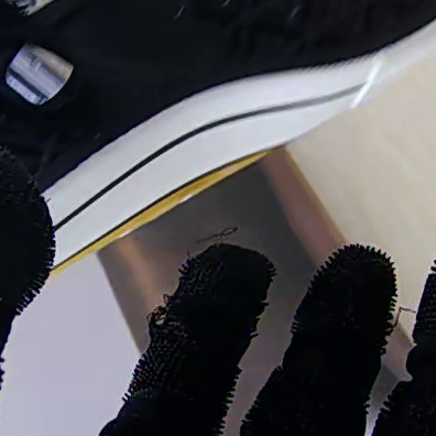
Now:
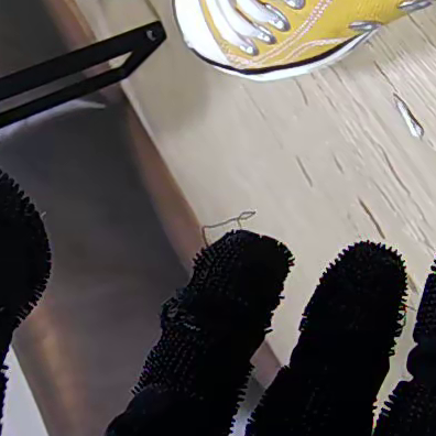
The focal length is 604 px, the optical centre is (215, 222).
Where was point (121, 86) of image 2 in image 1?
hidden
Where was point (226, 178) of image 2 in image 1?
[373, 153]
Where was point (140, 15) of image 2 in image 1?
out of view
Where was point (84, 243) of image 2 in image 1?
[204, 233]
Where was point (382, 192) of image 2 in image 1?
out of view
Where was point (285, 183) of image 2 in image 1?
out of view
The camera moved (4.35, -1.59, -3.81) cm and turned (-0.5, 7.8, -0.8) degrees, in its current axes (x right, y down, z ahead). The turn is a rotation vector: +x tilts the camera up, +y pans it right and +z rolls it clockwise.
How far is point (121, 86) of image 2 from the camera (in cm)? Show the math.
Same point in image 1: hidden, so can't triangulate
Depth ≈ 66.0 cm
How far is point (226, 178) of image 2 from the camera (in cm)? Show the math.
Same point in image 1: (373, 153)
Lens distortion: small
Corrected for the turn = (373, 153) rotated by (0.5, -7.8, 0.8) degrees = (289, 151)
Shift in x = 289 - 226 = 63 px
Pixels from centre = 289 - 215 = 74 px
Depth = (focal length × move right - pixels from centre × move ahead) / shift = (604 × 4.35 - 74 × (-3.81)) / 63 = (2627.4 - (-281.94)) / 63 = 2909.34 / 63 = 46.2 cm
